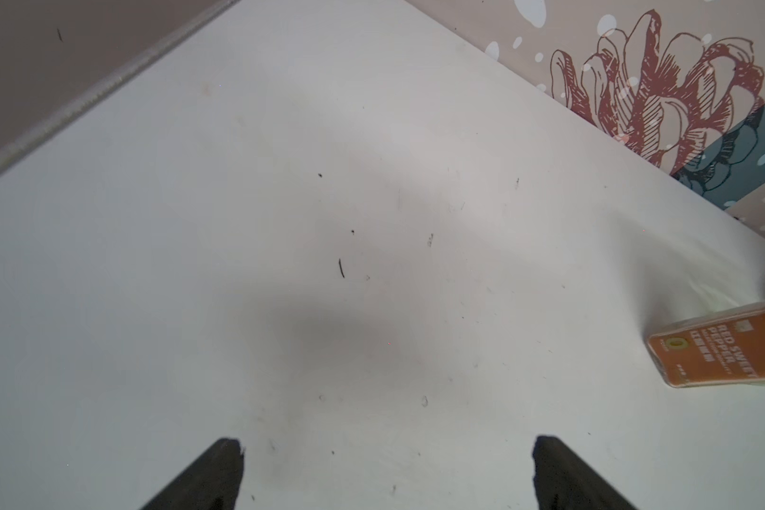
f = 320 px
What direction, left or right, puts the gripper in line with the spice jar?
right

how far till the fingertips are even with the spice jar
about 11 cm

